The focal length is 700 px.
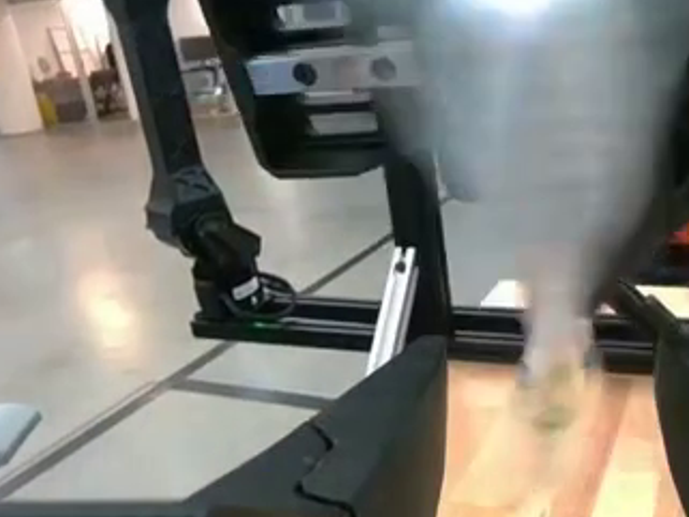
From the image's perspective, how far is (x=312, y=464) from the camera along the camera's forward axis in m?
0.067

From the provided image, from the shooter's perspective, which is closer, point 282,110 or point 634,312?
point 282,110

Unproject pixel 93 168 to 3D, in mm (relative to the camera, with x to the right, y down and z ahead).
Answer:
(-1891, -702, 5825)

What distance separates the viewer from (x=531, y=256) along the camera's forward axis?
3.55 inches

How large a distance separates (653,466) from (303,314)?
414mm

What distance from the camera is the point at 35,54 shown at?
5690 mm

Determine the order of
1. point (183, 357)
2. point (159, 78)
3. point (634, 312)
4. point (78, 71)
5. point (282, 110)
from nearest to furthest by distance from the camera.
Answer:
point (282, 110), point (634, 312), point (159, 78), point (183, 357), point (78, 71)

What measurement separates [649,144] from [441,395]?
0.162ft

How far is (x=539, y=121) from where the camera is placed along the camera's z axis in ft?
0.321

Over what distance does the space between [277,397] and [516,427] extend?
1944mm

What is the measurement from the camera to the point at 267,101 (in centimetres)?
18.5

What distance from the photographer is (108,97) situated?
5746 millimetres

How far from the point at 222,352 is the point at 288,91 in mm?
2695

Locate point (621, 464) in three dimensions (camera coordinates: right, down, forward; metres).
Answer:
(0.185, 0.139, 0.443)

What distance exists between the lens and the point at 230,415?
2344 millimetres

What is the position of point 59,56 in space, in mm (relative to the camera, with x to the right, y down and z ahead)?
(-2098, -1524, 5692)

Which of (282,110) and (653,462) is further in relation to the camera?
(653,462)

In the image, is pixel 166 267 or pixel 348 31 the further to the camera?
pixel 166 267

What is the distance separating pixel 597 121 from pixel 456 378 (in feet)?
1.715

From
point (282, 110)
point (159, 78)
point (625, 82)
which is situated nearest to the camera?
point (625, 82)

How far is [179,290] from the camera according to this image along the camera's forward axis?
3539mm

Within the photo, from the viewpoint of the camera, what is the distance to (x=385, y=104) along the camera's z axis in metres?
0.178

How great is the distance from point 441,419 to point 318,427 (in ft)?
0.080
